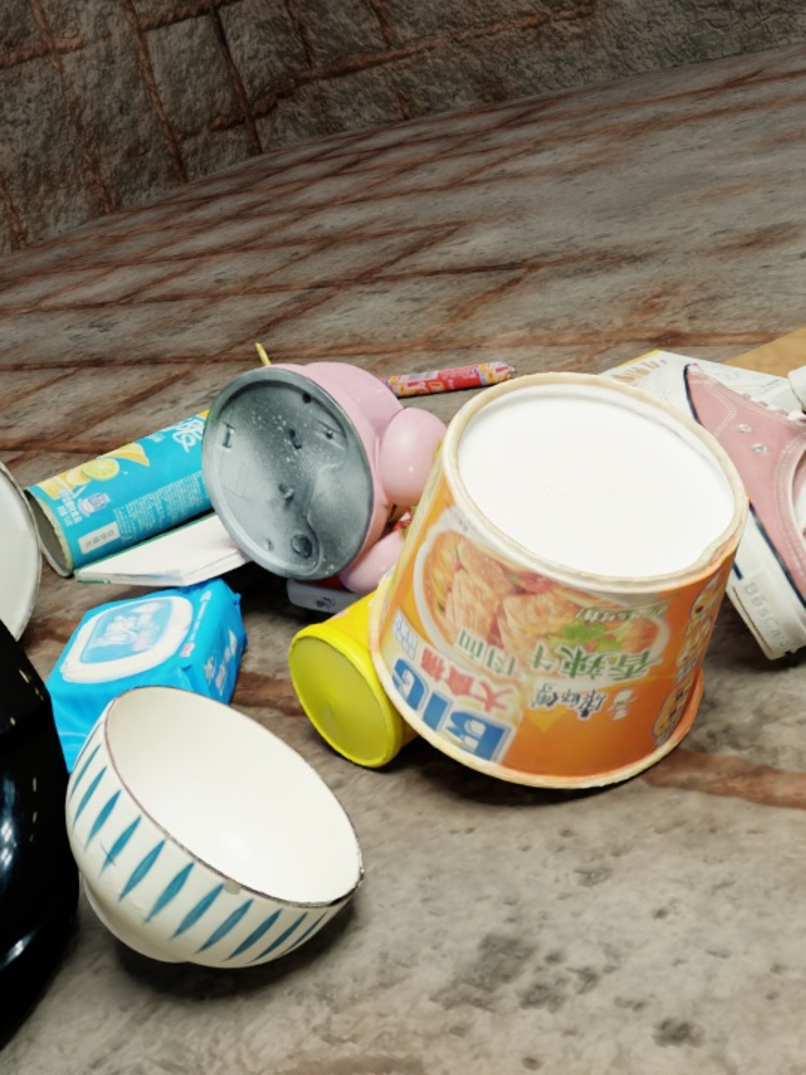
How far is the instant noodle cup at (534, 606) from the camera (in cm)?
56.7
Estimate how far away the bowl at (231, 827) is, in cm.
52.4
